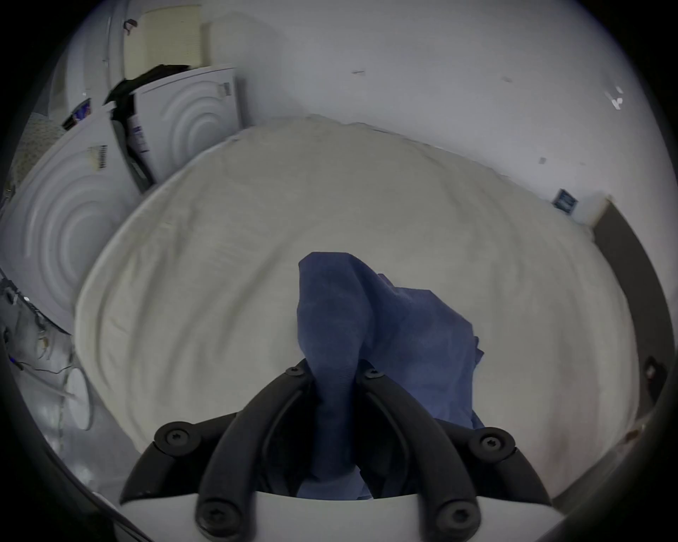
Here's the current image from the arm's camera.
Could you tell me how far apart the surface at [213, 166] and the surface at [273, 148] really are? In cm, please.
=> 17.9 centimetres
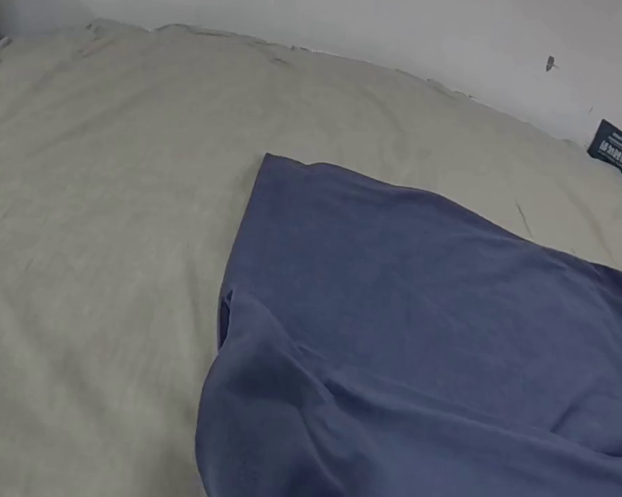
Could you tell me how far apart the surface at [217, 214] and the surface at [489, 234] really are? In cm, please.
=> 22.9 centimetres
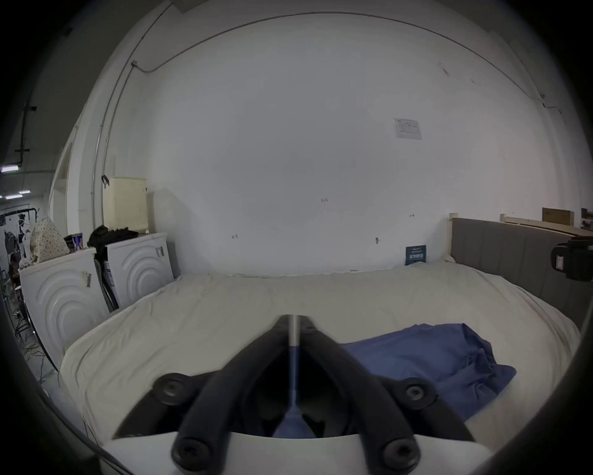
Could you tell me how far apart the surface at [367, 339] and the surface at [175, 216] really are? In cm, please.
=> 155.4 centimetres
